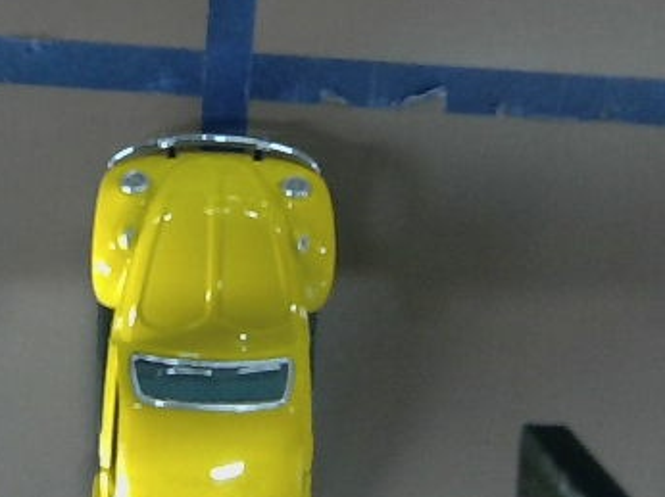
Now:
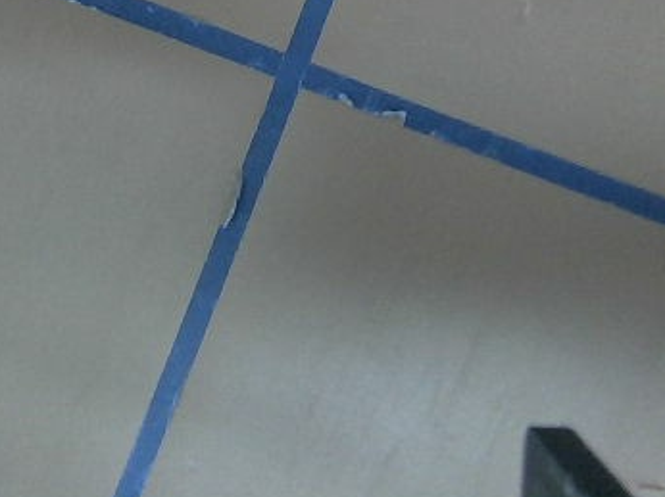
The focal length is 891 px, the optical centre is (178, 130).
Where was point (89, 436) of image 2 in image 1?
out of view
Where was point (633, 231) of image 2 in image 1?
out of view
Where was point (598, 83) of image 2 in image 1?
out of view
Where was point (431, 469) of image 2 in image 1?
out of view
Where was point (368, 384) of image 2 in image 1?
out of view
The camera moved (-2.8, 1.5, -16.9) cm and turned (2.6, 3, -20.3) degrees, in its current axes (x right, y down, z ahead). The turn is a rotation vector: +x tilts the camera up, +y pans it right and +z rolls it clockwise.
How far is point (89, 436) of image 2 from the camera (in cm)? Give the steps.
Match in image 1: out of view, so can't triangulate
Depth by eye ≈ 37.1 cm
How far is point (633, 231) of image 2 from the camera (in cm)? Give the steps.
Match in image 1: out of view, so can't triangulate
Depth by eye ≈ 36.3 cm
